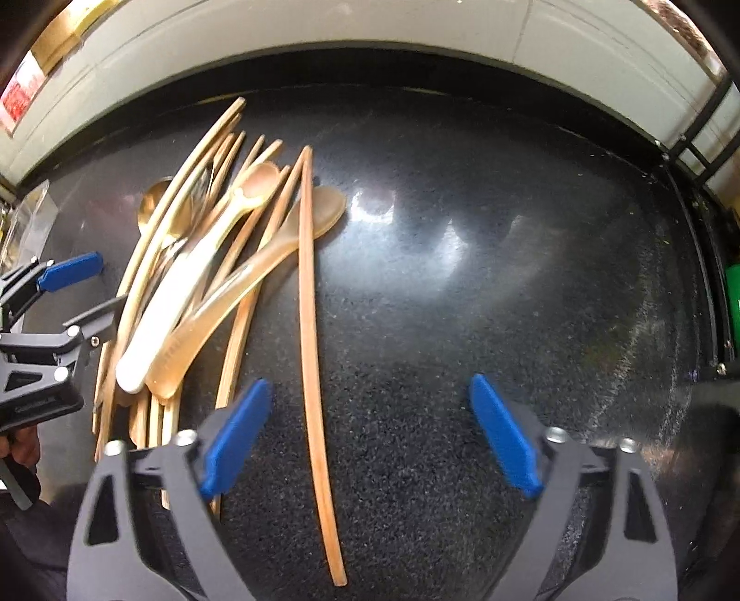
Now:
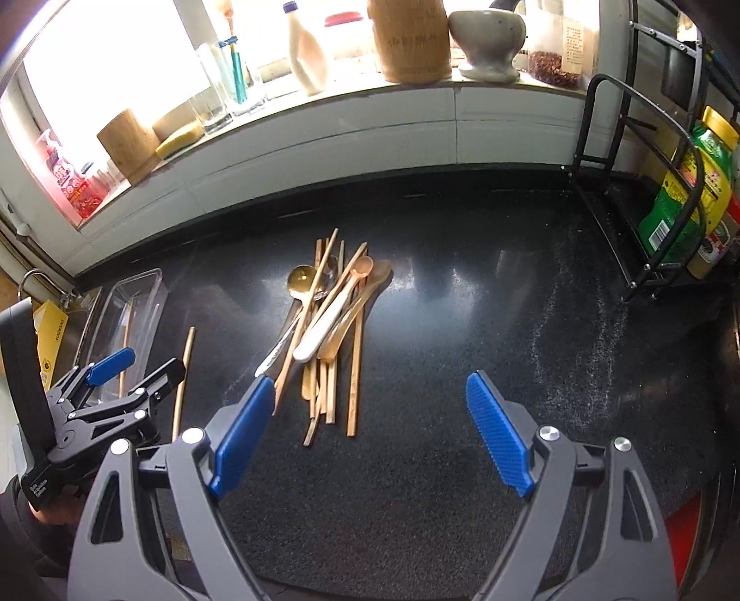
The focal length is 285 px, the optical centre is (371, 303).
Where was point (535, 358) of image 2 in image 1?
hidden
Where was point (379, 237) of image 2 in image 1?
[338, 142]
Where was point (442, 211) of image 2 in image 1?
[471, 126]
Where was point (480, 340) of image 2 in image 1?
hidden
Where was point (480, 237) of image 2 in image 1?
[536, 192]
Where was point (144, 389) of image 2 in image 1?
moved
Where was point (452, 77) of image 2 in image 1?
out of view
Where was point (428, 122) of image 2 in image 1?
out of view
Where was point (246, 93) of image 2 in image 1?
out of view
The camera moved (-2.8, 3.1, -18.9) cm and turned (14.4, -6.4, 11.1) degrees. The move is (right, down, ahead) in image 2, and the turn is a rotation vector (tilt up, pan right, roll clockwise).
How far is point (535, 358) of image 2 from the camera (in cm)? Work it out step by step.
In image 1: hidden, so can't triangulate
Depth ≈ 25.8 cm
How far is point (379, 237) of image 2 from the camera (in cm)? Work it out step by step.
In image 1: (338, 142)
Lens distortion: too large to triangulate
Depth ≈ 38.2 cm
